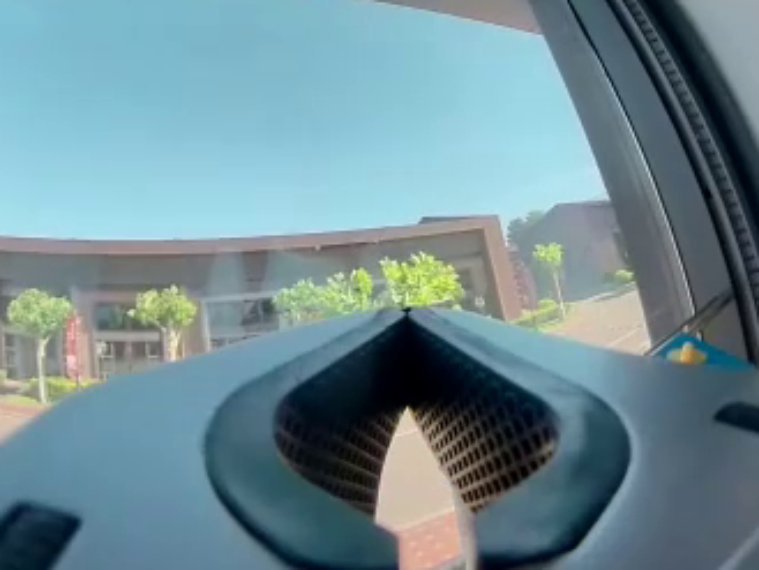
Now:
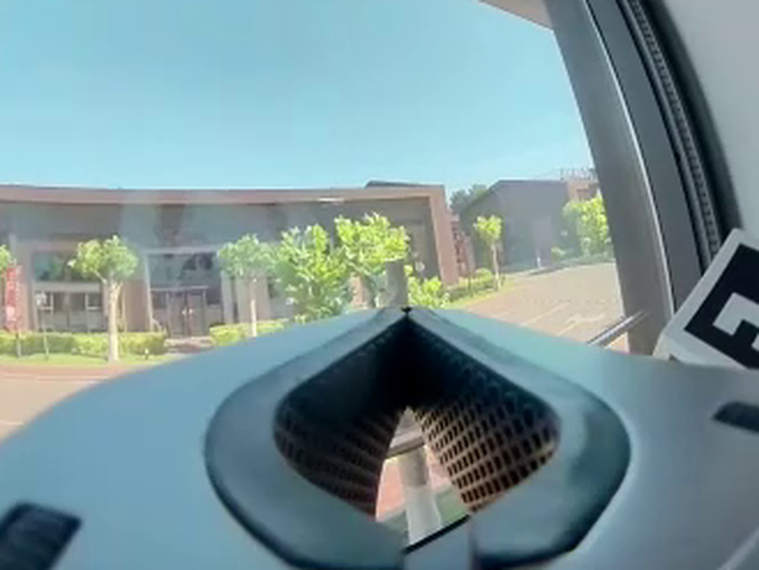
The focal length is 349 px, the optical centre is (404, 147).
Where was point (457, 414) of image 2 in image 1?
on the gripper
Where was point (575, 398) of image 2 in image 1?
on the gripper
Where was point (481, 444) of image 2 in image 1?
on the gripper
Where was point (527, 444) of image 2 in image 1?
on the gripper
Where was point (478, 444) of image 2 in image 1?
on the gripper
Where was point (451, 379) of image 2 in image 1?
on the gripper
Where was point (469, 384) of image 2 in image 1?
on the gripper
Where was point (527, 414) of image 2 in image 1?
on the gripper
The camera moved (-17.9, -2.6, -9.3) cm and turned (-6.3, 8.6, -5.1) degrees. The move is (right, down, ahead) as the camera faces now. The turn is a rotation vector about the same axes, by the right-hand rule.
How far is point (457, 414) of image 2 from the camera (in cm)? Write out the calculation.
Same point in image 1: it moves with the camera, so can't triangulate
Depth by eye ≈ 7.9 cm
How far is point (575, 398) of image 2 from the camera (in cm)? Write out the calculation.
Same point in image 1: it moves with the camera, so can't triangulate
Depth by eye ≈ 5.5 cm
